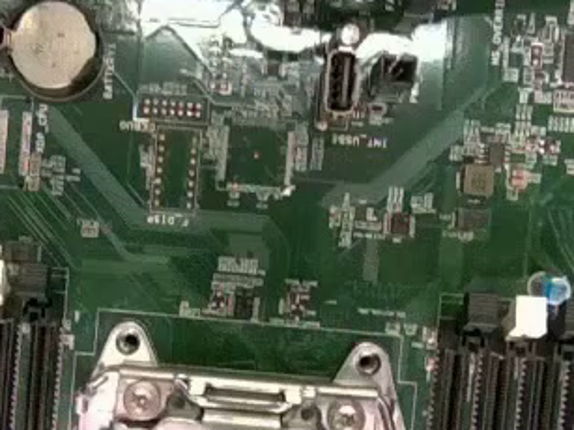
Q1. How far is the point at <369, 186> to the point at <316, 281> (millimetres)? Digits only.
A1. 25

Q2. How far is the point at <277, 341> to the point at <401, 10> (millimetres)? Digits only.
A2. 81

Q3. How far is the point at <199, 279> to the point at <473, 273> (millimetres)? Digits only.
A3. 63

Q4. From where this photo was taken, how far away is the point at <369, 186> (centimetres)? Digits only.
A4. 17.6

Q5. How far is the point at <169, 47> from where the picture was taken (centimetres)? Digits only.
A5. 17.5

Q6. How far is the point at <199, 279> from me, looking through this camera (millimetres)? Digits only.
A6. 171

